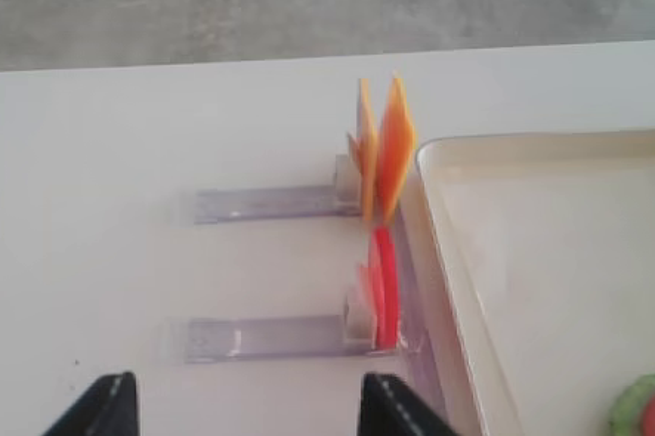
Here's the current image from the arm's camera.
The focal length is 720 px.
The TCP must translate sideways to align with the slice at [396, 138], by 11.3 centimetres right.
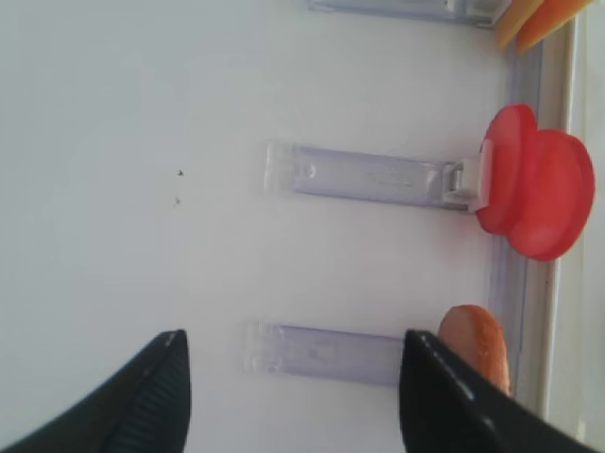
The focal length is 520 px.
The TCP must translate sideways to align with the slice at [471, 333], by 9.9 centimetres right.
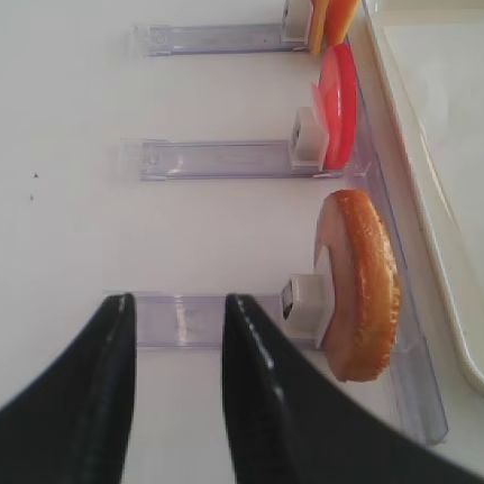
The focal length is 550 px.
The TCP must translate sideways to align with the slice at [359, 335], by 8.0 centimetres right.
